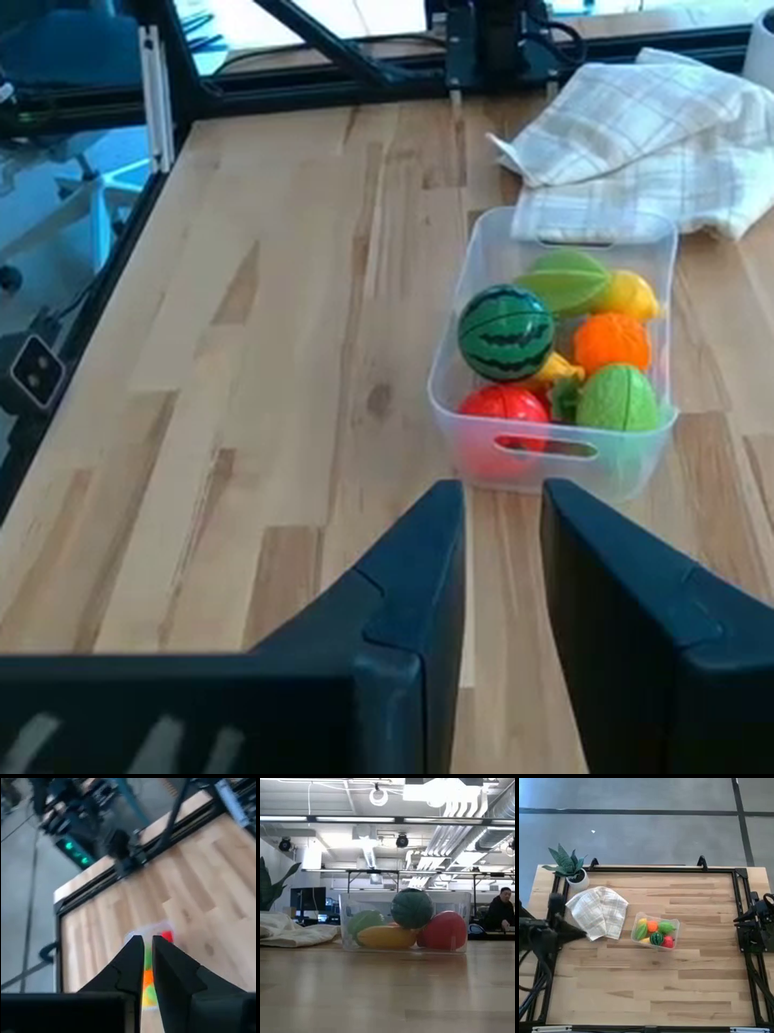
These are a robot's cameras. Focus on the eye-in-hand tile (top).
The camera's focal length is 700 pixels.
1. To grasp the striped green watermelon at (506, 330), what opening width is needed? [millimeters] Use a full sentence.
The true width of the striped green watermelon at (506, 330) is 58mm.
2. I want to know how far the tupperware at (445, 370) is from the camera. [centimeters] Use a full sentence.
The camera sees the tupperware at (445, 370) at a depth of 46.3cm.
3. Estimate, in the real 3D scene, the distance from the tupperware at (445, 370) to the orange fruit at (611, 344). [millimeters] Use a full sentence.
The vector from the tupperware at (445, 370) to the orange fruit at (611, 344) has a length of 109mm.
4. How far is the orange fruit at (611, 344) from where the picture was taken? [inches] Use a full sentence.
In this image, the depth of the orange fruit at (611, 344) is roughly 17.7in.
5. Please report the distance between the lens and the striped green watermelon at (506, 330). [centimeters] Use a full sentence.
The striped green watermelon at (506, 330) has a depth from the camera of 41.0cm.
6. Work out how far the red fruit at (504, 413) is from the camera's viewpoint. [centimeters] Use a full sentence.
The red fruit at (504, 413) has a depth from the camera of 41.3cm.
